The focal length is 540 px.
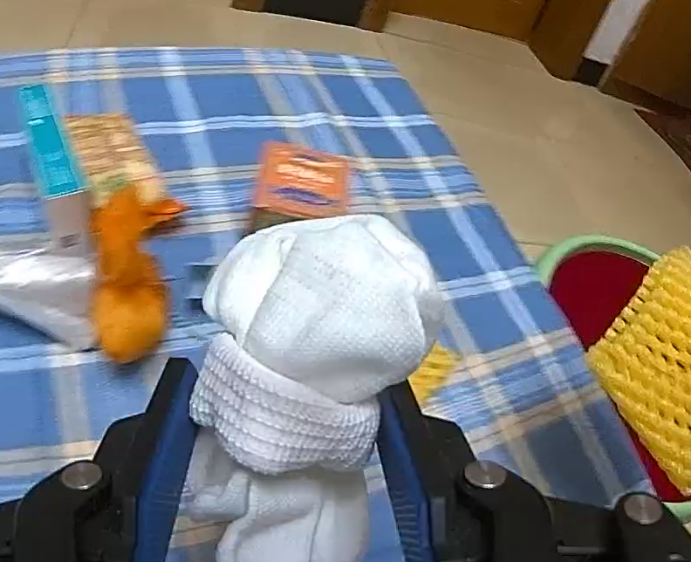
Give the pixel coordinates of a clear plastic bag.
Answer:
[28,284]

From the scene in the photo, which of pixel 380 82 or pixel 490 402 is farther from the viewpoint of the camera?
pixel 380 82

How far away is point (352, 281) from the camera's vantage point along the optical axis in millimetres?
101

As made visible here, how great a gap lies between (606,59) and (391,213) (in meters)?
2.252

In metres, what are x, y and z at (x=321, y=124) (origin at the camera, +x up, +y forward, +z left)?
(0.108, 0.360, 0.016)

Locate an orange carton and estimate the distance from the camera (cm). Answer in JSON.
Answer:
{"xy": [303, 188], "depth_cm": 25.1}

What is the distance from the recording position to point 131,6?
1.464m

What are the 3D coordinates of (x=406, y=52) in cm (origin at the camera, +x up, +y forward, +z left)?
(78.7, 174.4, -22.4)

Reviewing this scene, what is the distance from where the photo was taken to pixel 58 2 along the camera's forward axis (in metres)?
1.384

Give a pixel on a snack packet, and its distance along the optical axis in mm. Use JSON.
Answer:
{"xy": [111, 148], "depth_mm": 262}

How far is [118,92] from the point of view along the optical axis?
0.325 metres

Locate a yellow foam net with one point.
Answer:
[678,366]

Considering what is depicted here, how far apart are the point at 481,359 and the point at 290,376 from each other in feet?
0.637

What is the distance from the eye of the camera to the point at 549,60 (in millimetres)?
2090

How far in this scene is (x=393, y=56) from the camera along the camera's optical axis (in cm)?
168.7

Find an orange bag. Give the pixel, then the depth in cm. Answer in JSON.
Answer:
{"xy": [128, 284], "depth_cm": 19.9}

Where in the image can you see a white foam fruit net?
[311,358]

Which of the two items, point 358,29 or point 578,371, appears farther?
point 358,29

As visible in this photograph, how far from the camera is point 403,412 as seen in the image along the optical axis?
0.098 metres

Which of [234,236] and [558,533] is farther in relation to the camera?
[234,236]

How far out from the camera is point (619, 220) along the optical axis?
151.0cm

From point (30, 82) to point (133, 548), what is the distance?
0.353m

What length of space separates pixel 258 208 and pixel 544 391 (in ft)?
0.583
